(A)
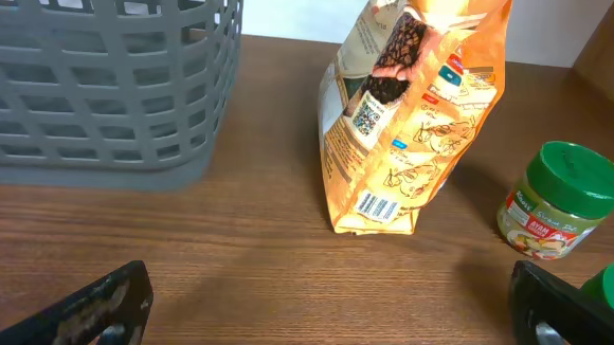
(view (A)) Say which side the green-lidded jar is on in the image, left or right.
right

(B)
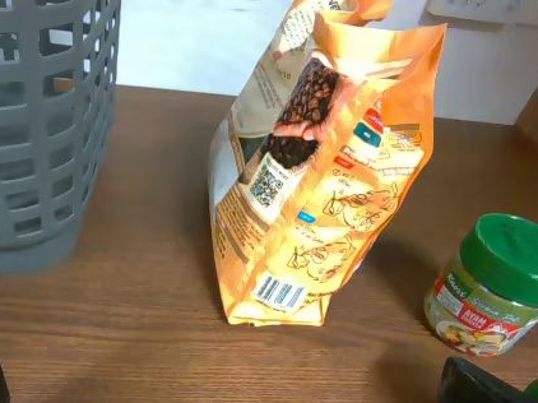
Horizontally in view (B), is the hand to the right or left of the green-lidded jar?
left

